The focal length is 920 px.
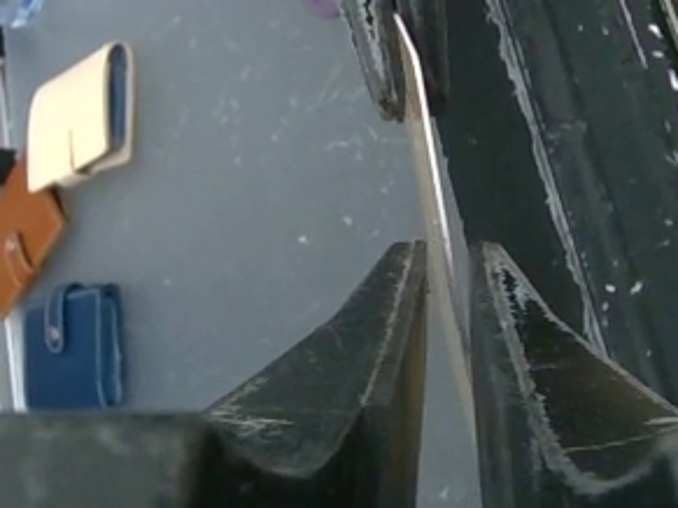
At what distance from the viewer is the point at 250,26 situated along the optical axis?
496 mm

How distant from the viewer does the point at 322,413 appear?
0.083m

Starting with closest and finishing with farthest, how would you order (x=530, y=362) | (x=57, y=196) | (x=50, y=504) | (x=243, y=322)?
1. (x=50, y=504)
2. (x=530, y=362)
3. (x=243, y=322)
4. (x=57, y=196)

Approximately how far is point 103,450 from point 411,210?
372mm

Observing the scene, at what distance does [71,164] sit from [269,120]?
0.559ft

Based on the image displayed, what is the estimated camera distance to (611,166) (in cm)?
33.5

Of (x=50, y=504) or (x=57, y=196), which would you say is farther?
(x=57, y=196)

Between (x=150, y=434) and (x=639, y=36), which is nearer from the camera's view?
(x=150, y=434)

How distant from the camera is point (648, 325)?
32.5 cm

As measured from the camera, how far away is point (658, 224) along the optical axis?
0.322m

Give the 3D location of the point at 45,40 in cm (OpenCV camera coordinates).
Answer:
(-21.1, -15.5, 67.8)

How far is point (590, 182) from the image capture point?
34.1 centimetres

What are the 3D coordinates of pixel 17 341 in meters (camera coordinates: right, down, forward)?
(-0.223, 0.059, 0.685)

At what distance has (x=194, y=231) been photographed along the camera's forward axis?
1.753 ft

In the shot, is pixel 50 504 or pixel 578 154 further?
pixel 578 154

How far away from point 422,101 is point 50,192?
533mm

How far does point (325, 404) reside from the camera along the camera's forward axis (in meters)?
0.086

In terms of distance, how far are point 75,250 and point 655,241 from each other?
0.425 meters

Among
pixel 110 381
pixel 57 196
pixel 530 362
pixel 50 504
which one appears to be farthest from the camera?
pixel 57 196

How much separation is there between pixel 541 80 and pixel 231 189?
0.207 m

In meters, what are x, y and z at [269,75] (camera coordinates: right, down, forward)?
(-0.036, -0.094, 0.485)

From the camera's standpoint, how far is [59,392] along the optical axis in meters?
0.616

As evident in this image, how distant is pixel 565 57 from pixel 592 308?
99 mm
